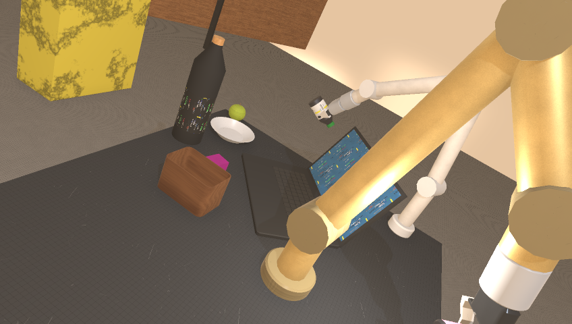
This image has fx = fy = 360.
less depth (the plate located at <232, 129> vs the bin located at <190, 186>) = bin
closest between point <220, 148> and point <38, 155> = point <220, 148>
d(the bin located at <190, 186>, the bottle located at <200, 94>) (m) = 0.29
distance from point <220, 148> to point <242, 322> (m) = 0.57
the bottle located at <200, 94> vs point <378, 86> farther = point <378, 86>
point <362, 290> camera distance (m) = 0.83
